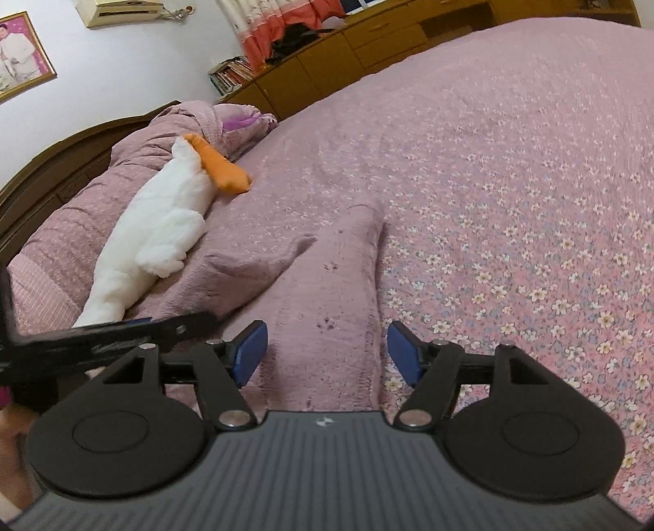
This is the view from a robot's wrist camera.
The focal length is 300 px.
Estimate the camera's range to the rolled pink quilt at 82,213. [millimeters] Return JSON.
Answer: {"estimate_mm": 617}
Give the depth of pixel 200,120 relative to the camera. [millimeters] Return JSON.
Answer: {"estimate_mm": 1039}
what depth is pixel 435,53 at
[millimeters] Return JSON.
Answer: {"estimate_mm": 1002}
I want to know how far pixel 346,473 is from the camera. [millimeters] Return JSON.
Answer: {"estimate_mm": 41}
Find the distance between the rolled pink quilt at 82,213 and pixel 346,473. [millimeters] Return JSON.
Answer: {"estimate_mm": 894}
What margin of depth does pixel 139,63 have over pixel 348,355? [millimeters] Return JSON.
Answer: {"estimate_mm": 1389}
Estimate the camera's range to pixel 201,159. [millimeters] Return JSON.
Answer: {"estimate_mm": 793}
